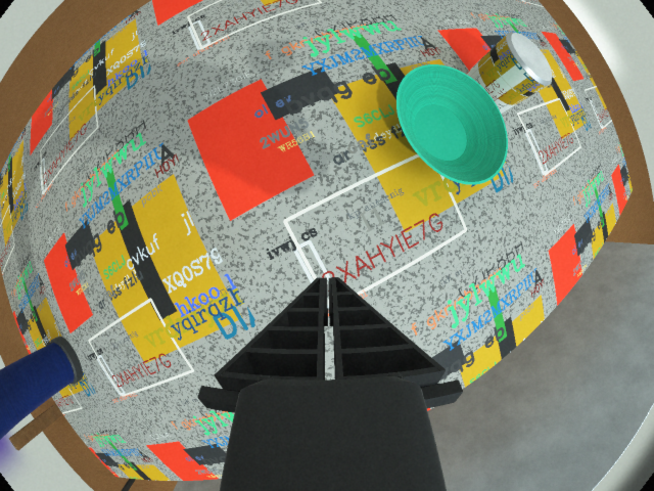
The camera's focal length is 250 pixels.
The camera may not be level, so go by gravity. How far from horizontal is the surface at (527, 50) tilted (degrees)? 0
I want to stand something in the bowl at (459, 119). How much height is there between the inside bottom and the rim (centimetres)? 3.9
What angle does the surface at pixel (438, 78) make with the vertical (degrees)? 38
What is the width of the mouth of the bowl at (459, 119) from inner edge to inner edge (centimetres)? 13.6
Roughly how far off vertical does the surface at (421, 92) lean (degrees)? 41
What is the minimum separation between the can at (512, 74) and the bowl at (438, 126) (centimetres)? 1.1
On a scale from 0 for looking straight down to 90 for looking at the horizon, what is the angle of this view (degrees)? 4
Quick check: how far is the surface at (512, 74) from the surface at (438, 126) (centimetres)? 11.4
